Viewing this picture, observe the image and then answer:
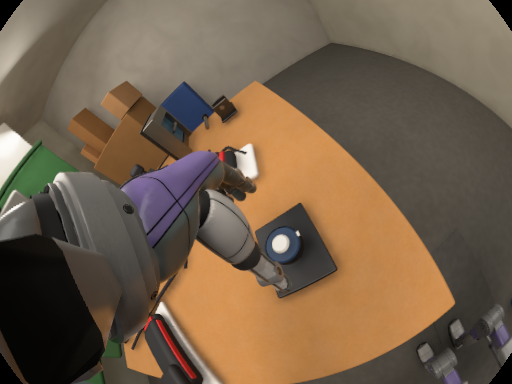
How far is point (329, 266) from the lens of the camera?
0.961ft

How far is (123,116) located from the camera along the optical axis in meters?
1.47

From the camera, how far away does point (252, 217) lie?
0.47 meters

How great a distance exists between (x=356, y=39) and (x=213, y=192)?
2.96m

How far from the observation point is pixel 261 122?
2.145ft

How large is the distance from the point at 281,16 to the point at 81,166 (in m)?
3.91

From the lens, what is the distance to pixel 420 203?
75.1 cm

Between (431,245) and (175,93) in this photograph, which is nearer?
(431,245)

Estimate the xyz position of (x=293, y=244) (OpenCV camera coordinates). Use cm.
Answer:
(6.6, 9.3, 30.9)

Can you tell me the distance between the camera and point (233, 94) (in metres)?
2.52

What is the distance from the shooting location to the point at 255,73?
2.35 metres

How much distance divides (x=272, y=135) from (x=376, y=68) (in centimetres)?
191.5

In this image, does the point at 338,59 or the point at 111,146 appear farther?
the point at 338,59

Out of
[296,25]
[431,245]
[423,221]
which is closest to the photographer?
[431,245]

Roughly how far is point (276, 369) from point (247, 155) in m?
0.58

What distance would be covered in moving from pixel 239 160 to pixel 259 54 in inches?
97.61

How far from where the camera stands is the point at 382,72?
1.30 metres

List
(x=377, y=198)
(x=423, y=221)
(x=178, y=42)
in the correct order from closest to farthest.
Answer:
(x=377, y=198) < (x=423, y=221) < (x=178, y=42)

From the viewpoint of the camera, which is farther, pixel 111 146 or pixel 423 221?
pixel 111 146

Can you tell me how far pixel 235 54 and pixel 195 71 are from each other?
617mm

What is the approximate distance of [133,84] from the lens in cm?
186.7

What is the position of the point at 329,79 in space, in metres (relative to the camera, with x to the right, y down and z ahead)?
(0.844, -1.292, 1.695)

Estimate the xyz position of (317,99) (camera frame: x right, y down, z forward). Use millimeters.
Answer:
(635, -955, 1640)
